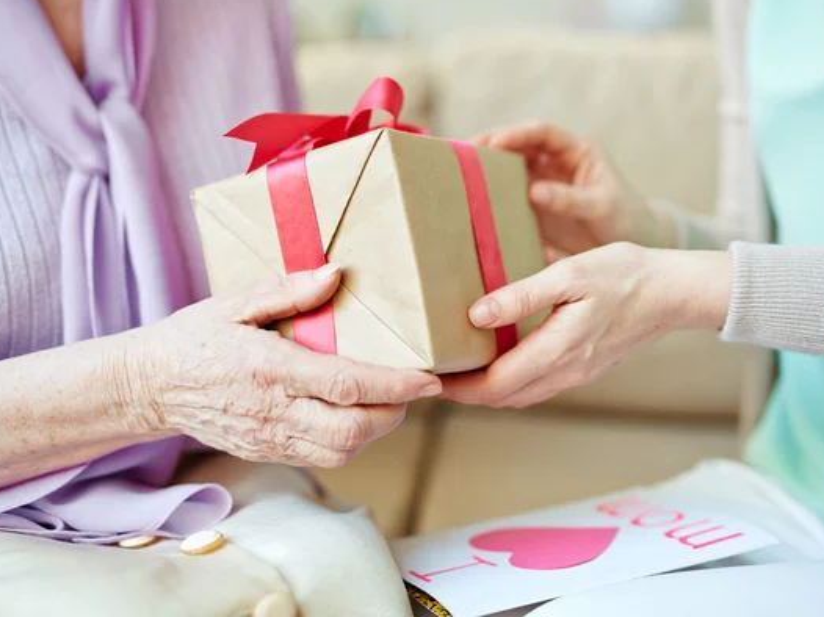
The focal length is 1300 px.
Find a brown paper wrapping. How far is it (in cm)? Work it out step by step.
Pixel: (384, 246)
Opposite edges: (196, 215), (538, 268)
Apparent size = sqrt((538 - 196)^2 + (268 - 215)^2) = 346 px
Physical size: about 19.2 cm
Depth = focal length * physical size / apparent size = 1300 * 19.2 / 346 = 72.1 cm
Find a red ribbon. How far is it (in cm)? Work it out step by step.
Pixel: (301, 207)
Opposite edges: (232, 129), (514, 326)
Apparent size = sqrt((514 - 232)^2 + (326 - 129)^2) = 344 px
Physical size: about 20.2 cm
Depth = focal length * physical size / apparent size = 1300 * 20.2 / 344 = 76.3 cm
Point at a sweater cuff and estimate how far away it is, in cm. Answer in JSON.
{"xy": [784, 296], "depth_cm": 78.0}
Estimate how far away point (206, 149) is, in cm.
86.6
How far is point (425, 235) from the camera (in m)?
0.713
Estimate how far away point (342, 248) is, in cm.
72.4
